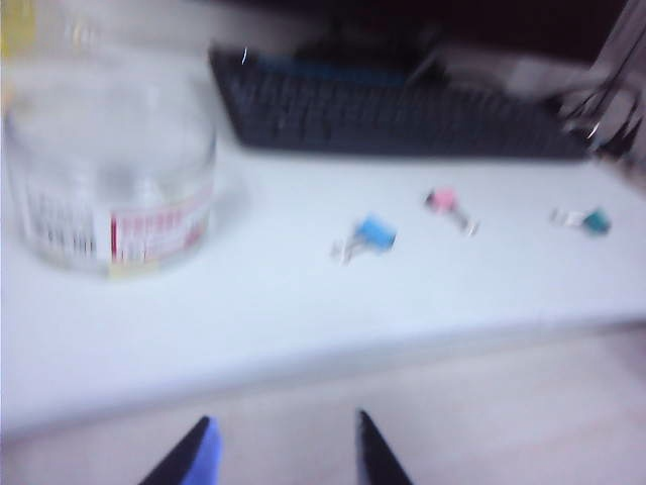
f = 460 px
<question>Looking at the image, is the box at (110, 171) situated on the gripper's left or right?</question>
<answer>Left</answer>
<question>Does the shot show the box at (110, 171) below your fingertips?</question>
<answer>No</answer>
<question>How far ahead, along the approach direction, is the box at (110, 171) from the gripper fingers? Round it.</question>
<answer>13 centimetres</answer>
